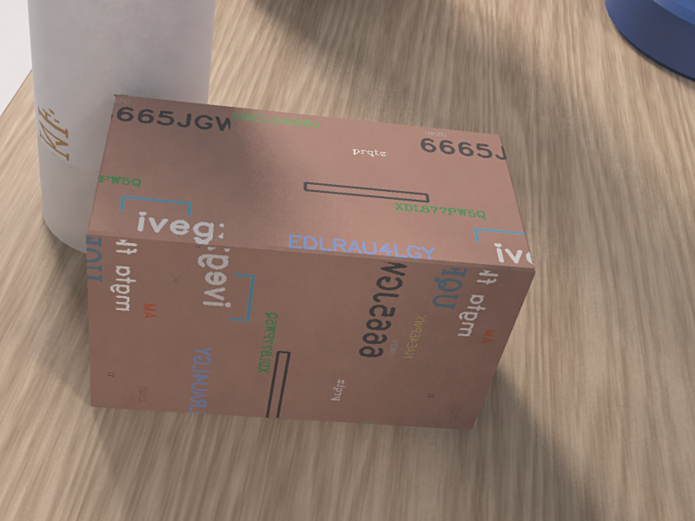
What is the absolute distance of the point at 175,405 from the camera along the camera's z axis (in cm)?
31.7

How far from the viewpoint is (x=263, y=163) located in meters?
0.297

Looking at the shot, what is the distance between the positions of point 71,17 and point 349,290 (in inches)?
4.65

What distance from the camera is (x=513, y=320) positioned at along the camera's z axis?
29.6 cm

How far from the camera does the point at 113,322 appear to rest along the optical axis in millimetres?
289

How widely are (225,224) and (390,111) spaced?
0.670 ft

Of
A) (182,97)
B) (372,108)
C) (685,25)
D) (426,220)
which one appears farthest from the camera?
(685,25)

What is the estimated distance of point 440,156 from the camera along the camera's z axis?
31.4 cm

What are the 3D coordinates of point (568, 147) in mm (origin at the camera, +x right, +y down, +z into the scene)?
(104, -53, 465)

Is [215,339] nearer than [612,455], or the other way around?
[215,339]

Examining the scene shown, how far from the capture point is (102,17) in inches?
11.68

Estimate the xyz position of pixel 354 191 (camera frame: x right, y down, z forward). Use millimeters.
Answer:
(2, -21, 294)

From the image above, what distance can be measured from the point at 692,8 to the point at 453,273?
30.5 cm

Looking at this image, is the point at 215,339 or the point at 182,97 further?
the point at 182,97

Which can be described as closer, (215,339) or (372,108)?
(215,339)

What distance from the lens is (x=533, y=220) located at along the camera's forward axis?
421 mm

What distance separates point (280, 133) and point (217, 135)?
0.065 ft

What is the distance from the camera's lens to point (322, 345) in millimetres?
300

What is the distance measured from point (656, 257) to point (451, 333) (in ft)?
0.509

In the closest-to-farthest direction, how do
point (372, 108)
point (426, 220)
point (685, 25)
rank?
1. point (426, 220)
2. point (372, 108)
3. point (685, 25)

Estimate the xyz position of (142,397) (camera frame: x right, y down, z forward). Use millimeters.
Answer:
(-65, 43, 314)

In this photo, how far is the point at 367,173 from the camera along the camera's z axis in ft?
0.990

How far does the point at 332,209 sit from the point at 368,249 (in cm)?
1.8
